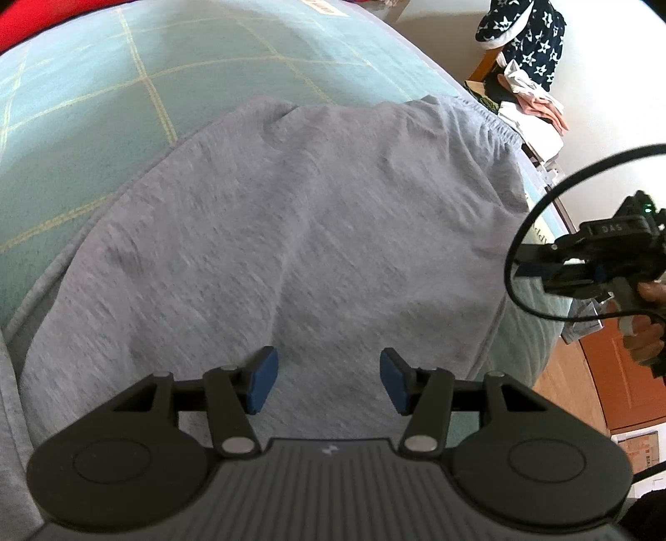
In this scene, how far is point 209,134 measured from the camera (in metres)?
0.196

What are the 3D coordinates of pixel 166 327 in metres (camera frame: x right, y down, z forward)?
(-0.086, 0.025, 0.143)

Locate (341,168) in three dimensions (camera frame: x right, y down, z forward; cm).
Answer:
(0.7, -8.3, 22.1)

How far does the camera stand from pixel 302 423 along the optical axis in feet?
0.502

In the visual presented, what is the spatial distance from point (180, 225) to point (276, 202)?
2.47 inches

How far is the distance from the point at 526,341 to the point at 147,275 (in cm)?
31.3

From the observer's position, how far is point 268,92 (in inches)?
10.08

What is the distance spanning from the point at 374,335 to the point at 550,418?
126 millimetres

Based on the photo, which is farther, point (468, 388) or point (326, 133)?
point (326, 133)

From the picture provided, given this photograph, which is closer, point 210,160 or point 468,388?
point 468,388

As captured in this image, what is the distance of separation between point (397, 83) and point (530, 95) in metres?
0.808

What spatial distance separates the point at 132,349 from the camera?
131 millimetres

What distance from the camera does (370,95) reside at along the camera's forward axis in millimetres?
326

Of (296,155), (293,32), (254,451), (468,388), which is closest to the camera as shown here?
(254,451)

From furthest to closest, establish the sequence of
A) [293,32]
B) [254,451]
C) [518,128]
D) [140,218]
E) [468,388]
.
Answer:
[518,128] > [293,32] > [140,218] > [468,388] > [254,451]

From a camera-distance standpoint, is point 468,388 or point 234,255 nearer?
point 468,388

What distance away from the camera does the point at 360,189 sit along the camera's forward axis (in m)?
0.222

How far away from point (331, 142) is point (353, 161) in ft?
0.076

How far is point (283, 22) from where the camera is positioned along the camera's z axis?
0.363 meters

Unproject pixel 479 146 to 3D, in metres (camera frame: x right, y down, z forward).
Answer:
(0.176, -0.158, 0.316)

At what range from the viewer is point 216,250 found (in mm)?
169

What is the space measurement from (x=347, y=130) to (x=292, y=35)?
0.842 ft

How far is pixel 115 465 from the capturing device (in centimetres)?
5.0
